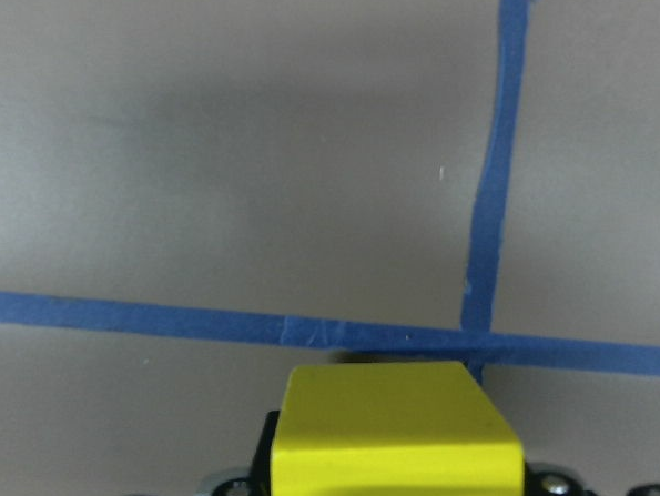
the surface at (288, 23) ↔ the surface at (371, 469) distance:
14 centimeters
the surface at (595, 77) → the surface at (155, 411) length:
19 centimeters
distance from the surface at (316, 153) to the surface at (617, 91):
11 centimeters
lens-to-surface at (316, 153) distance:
18 centimeters
